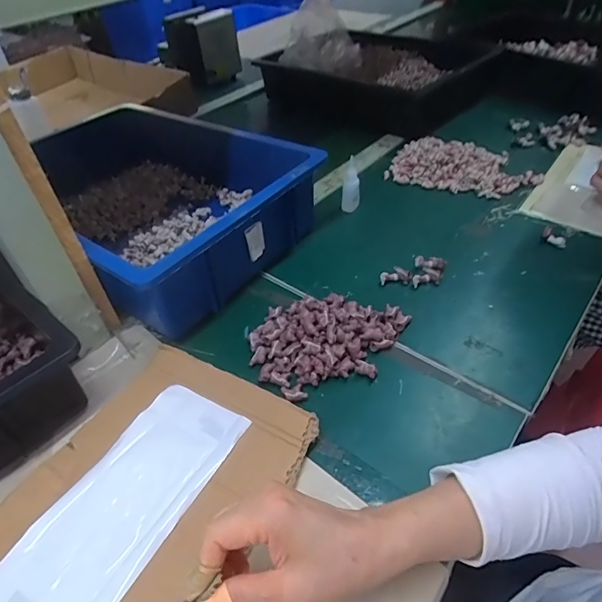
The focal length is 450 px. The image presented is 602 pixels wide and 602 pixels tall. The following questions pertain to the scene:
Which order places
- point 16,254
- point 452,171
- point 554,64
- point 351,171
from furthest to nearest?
1. point 554,64
2. point 452,171
3. point 351,171
4. point 16,254

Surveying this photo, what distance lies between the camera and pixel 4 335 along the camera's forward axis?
0.483 metres

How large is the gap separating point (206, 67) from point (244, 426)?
96.3 centimetres

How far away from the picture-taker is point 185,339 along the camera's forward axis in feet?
1.706

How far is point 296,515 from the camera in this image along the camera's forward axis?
276 millimetres

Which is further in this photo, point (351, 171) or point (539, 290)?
point (351, 171)

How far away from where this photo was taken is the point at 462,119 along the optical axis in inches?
36.02

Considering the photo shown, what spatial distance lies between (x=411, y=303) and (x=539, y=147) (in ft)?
1.669

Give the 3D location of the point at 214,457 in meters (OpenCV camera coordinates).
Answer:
(-0.077, 0.139, 0.395)

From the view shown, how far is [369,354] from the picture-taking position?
48.3 cm

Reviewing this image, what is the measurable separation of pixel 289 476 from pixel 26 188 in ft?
1.089

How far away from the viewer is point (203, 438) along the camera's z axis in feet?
1.354

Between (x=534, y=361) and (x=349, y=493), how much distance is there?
0.795 ft

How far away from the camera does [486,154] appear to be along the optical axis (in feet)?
2.498

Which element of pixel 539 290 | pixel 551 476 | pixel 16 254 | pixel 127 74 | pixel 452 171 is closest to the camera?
pixel 551 476

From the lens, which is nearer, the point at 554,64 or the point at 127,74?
the point at 554,64

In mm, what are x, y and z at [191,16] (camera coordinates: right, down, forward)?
(-247, -643, 1007)

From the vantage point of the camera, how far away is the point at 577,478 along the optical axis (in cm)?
32.8

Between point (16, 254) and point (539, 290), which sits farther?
point (539, 290)

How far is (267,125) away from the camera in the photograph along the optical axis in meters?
1.103

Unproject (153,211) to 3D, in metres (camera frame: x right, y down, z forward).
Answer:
(-0.234, -0.142, 0.707)

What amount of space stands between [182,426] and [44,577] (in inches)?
5.85

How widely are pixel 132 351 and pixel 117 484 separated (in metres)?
0.163
